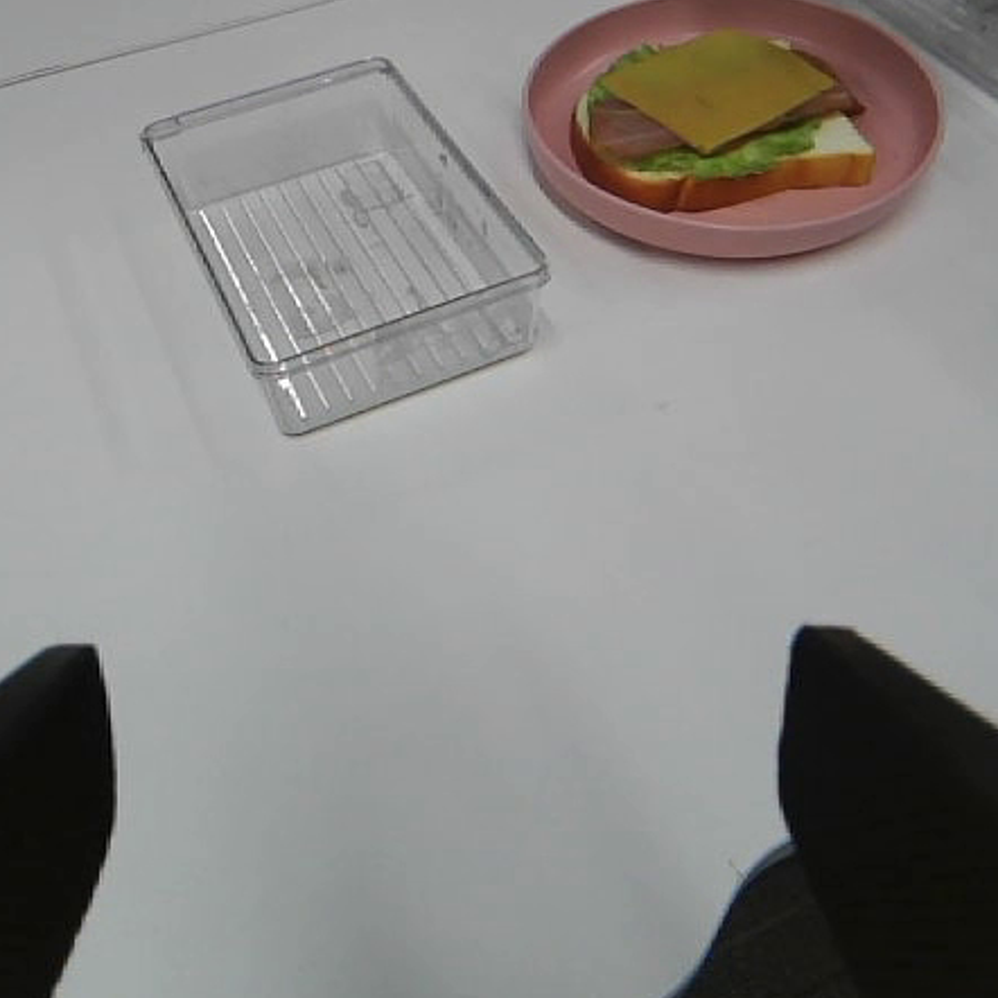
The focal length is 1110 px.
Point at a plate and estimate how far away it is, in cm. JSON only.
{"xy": [786, 222], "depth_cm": 54.2}
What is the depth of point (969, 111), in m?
0.604
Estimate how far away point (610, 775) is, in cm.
36.9
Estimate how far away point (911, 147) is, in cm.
55.8
